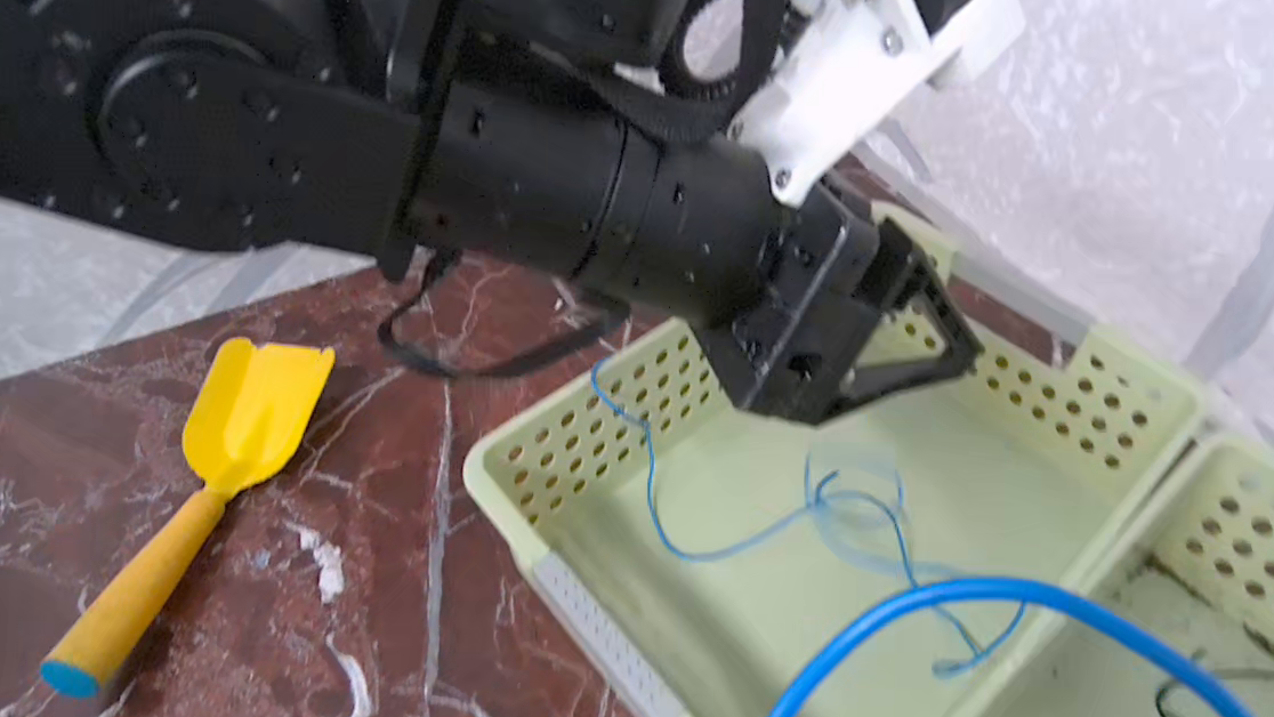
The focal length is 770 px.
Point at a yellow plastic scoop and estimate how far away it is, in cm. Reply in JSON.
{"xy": [259, 389], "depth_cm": 44.8}
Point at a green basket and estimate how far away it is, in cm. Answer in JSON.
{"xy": [1027, 451], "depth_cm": 44.3}
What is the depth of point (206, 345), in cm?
49.2
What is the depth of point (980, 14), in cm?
22.0
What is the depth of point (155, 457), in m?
0.43
